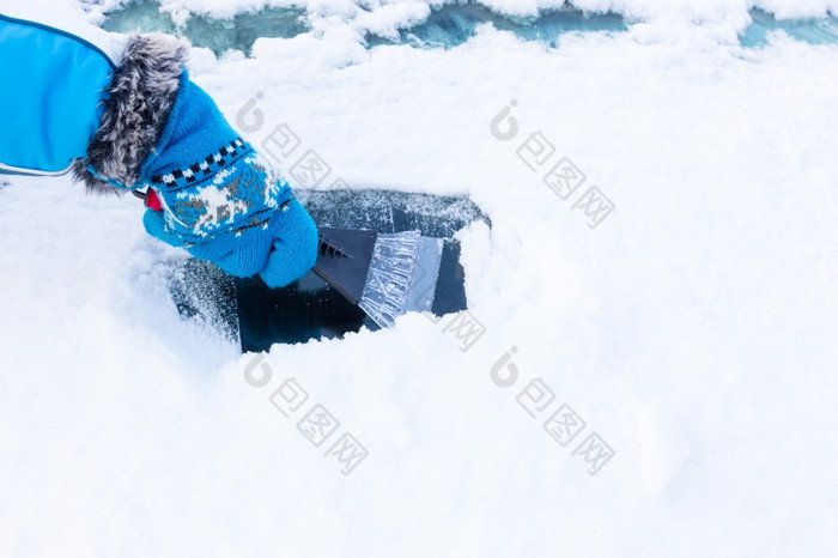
(1) How wide does the fair isle pattern mitten at x=195, y=169 measure? Measure in inches.
Solution: 4 inches
